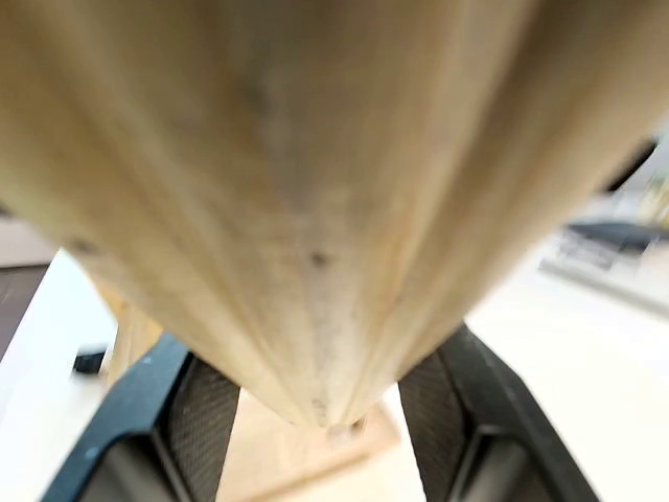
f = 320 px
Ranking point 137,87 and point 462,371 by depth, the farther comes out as point 462,371.
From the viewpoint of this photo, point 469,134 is four centimetres away.
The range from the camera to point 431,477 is seven centimetres.
